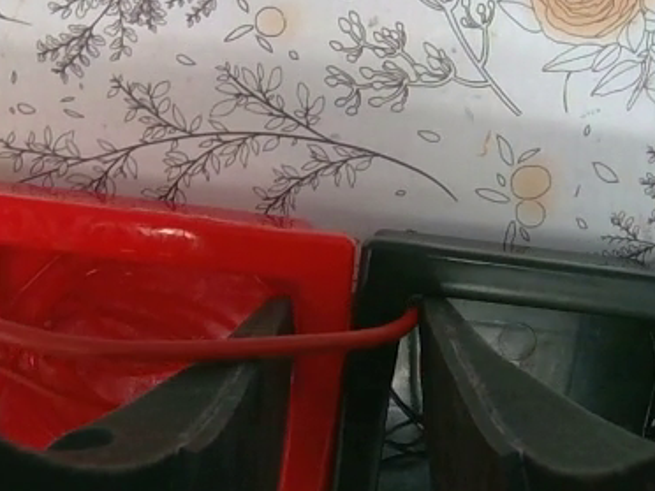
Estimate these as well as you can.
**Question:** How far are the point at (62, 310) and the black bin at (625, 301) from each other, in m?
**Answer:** 0.157 m.

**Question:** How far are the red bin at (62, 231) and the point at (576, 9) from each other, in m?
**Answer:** 0.159 m.

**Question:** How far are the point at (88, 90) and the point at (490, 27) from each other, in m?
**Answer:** 0.122 m.

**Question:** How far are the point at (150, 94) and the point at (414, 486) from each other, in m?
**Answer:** 0.149 m.

